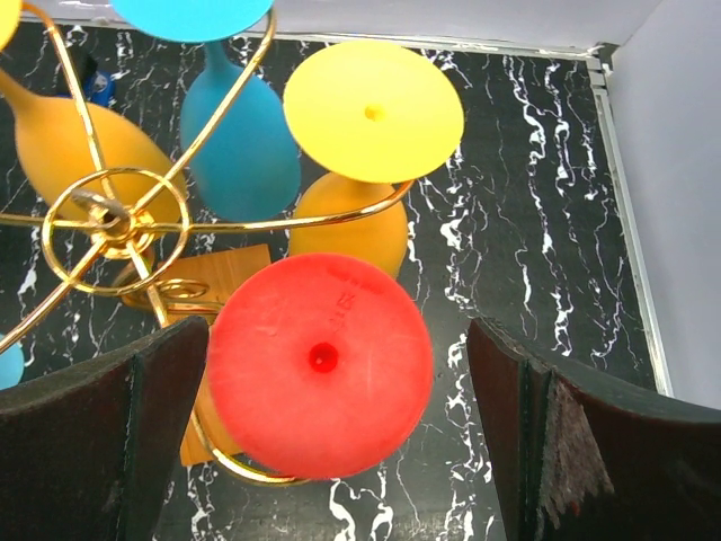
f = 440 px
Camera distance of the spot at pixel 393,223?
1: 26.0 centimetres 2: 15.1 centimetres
1

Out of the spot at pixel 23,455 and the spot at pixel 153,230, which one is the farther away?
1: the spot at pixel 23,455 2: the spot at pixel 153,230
2

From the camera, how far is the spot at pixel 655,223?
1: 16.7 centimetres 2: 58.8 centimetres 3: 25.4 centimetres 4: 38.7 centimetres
2

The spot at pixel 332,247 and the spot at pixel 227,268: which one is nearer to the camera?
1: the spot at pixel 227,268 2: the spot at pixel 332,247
2

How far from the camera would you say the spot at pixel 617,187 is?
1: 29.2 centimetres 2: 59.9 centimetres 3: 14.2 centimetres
2

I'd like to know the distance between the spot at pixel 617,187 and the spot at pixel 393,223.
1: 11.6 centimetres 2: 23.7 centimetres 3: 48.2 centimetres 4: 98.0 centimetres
3

